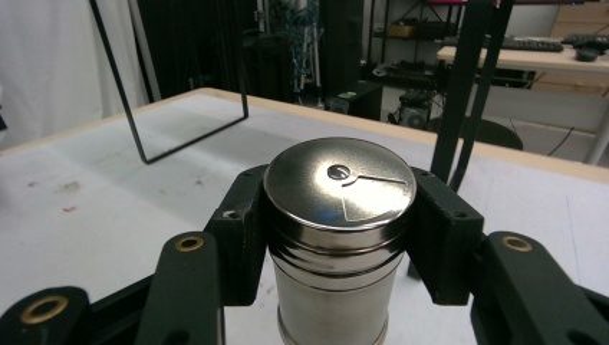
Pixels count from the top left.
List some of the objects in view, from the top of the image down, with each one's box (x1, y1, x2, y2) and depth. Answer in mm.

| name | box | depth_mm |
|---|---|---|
| white curtain | [0, 0, 145, 150] | 1459 |
| black metal frame | [431, 0, 514, 191] | 148 |
| black keyboard | [562, 33, 609, 46] | 1261 |
| black computer tower | [243, 33, 293, 102] | 1995 |
| black keyboard | [441, 36, 563, 52] | 1253 |
| black computer mouse | [576, 47, 599, 62] | 1021 |
| wooden desk | [437, 47, 609, 164] | 1010 |
| black computer tower | [325, 80, 383, 121] | 1724 |
| wooden desk | [0, 89, 609, 345] | 338 |

